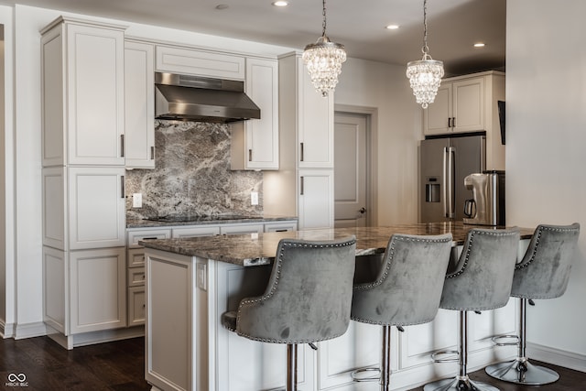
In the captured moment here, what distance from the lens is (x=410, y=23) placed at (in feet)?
17.4

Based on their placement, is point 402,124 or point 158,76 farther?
point 402,124

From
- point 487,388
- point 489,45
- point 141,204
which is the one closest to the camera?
point 487,388

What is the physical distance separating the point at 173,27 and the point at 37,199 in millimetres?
1904

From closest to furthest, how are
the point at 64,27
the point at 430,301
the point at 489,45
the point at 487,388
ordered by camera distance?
the point at 430,301, the point at 487,388, the point at 64,27, the point at 489,45

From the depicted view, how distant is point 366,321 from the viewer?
2836 mm

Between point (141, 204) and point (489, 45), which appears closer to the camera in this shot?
point (141, 204)

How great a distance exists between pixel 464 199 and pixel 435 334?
3155 millimetres

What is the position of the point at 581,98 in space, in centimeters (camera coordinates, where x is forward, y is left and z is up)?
(387, -184, 62)

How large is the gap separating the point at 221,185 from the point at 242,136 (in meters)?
0.51

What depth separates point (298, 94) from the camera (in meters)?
5.47

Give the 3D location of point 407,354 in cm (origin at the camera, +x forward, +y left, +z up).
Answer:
(351, -66, -92)

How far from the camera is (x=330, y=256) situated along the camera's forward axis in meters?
2.51

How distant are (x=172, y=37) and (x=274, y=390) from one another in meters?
3.53

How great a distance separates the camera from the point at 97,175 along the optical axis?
4.46 meters

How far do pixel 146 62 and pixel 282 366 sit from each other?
2.99 metres

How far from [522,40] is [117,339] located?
371cm

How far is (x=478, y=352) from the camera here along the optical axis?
3.92 meters

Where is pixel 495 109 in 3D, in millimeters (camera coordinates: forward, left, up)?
(6520, -2179, 925)

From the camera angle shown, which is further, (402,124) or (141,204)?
(402,124)

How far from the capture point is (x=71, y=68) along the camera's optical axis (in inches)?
171

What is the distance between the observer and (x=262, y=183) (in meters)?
5.96

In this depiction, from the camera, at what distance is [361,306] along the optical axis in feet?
9.30
